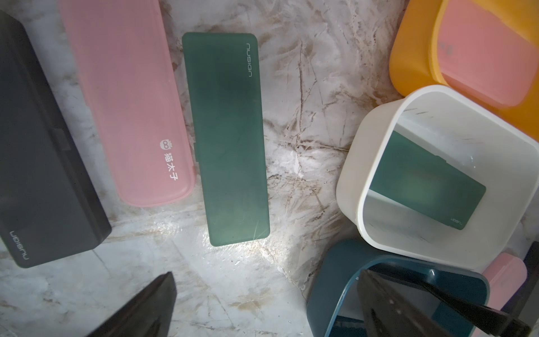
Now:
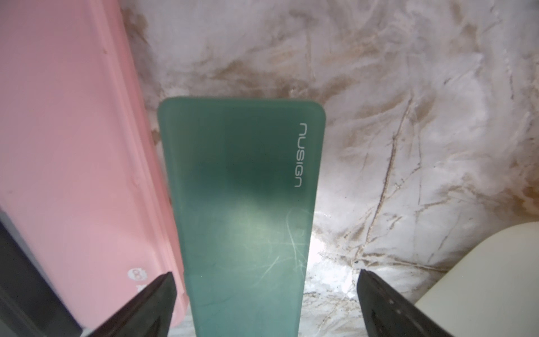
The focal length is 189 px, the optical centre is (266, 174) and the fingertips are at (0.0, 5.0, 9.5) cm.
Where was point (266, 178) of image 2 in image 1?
[234, 72]
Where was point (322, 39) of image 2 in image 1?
[254, 15]
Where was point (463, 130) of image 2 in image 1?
[331, 59]
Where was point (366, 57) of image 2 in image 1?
[276, 24]
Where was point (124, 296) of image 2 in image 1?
[156, 164]
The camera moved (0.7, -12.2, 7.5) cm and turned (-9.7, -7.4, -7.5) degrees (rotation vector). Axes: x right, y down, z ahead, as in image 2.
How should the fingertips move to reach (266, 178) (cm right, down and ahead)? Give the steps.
Match in image 1: (234, 72)
Lens distortion: small, but non-square pixels can throw off triangulation
Depth by eye: about 8.5 cm
Right of the camera = (x - centre x) * depth / focal length = (266 - 266) * 8.5 / 189 = 0.0 cm
Down from the camera = (y - centre y) * depth / focal length = (178 - 174) * 8.5 / 189 = 0.2 cm
Offset = (right, down, depth) - fingertips = (0.0, 0.2, 8.5) - (0.0, 5.0, 9.5) = (0.0, -4.8, -1.0) cm
Between the fingers? no
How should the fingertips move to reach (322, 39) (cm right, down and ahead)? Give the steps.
Match in image 1: (254, 15)
Lens distortion: small, but non-square pixels can throw off triangulation
Depth by eye: about 8.9 cm
Right of the camera: about 2.6 cm
Down from the camera: about -6.0 cm
Offset = (right, down, depth) - fingertips = (2.6, -6.0, 8.9) - (0.0, 5.0, 9.5) = (2.6, -11.0, -0.6) cm
Between the fingers? no
